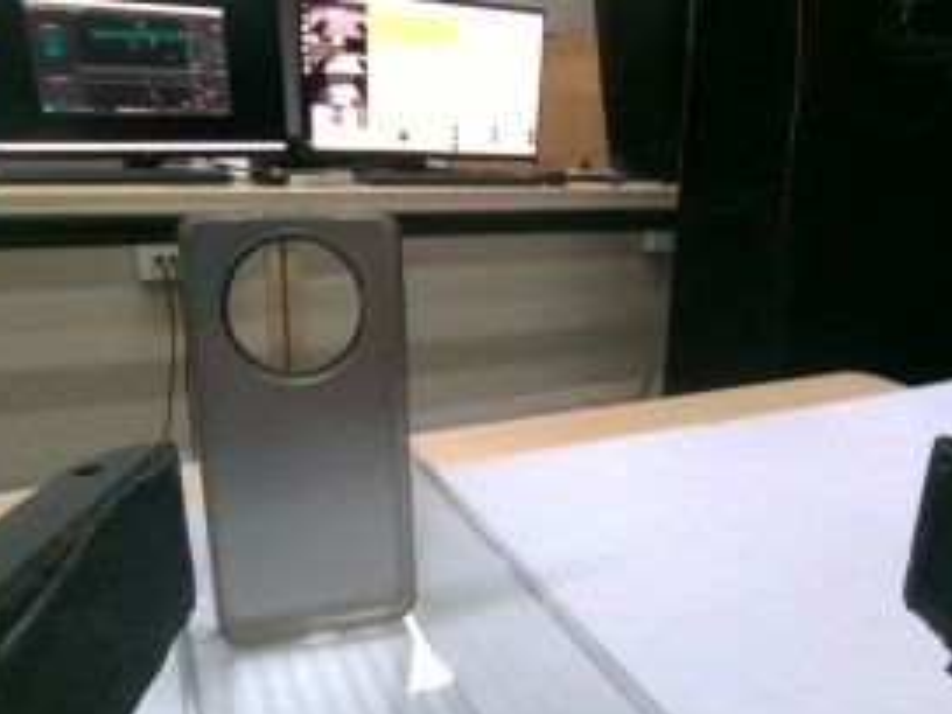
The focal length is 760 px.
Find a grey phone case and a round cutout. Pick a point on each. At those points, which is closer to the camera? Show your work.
Grey phone case: at (306, 446), depth ~ 29.1 cm
Round cutout: at (295, 306), depth ~ 151.6 cm
Depths: 29.1 < 151.6
Answer: grey phone case
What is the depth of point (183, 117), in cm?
159.8
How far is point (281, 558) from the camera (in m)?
0.299
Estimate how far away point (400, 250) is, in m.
0.286
